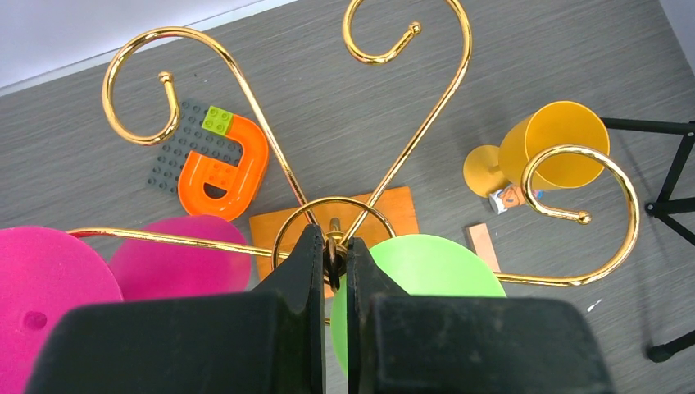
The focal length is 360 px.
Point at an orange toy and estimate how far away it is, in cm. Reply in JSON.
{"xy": [218, 185], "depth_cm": 45.0}
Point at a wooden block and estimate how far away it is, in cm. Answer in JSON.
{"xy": [394, 204], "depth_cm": 46.6}
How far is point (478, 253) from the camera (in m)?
0.470
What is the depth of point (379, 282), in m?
0.089
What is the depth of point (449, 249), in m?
0.155
